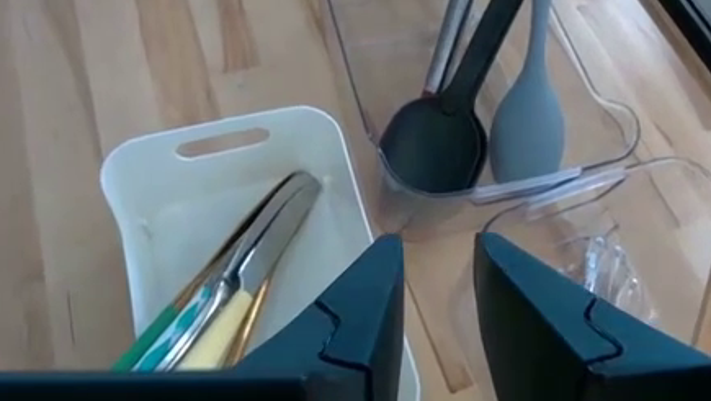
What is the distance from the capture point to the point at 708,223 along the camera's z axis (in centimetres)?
41.4

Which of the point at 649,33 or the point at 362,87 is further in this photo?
the point at 649,33

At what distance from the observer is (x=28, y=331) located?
34.4cm

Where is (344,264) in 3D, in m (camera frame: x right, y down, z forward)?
(-0.007, 0.043, 0.375)

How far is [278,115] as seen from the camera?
32.8cm

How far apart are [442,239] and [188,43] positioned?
25.8cm

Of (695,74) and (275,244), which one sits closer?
(275,244)

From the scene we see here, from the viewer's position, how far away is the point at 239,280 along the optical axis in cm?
31.9

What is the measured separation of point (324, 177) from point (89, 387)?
34.9 centimetres

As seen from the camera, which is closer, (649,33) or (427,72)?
(427,72)

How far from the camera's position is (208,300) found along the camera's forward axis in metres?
0.308

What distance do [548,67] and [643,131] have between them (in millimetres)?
100

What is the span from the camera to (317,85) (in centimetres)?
43.4

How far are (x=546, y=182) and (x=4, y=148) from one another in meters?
0.369

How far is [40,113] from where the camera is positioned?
1.319 feet

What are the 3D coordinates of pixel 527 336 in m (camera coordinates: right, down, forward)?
(0.025, 0.020, 0.078)

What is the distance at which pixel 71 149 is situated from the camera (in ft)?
1.290
